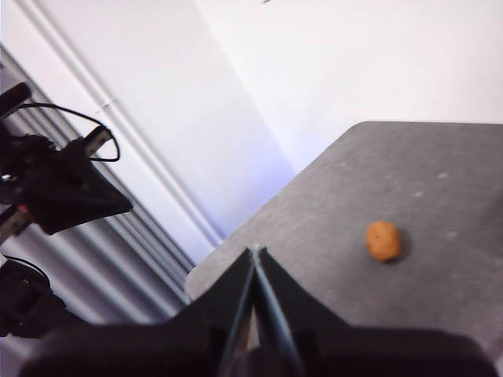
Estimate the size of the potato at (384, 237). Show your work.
Physical size ≈ 7.7 cm
Endpoints: (384, 221), (384, 262)
Size in pixels = 262 − 221 = 41 px
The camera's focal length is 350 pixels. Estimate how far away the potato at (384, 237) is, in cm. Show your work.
Depth = focal length × physical size ÷ size in pixels = 350 × 7.7 ÷ 41 = 65.7 cm
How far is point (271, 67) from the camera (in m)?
1.32
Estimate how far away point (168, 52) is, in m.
1.40
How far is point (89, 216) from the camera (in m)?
0.36
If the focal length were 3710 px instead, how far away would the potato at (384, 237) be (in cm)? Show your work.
Depth = focal length × physical size ÷ size in pixels = 3710 × 7.7 ÷ 41 = 696.8 cm
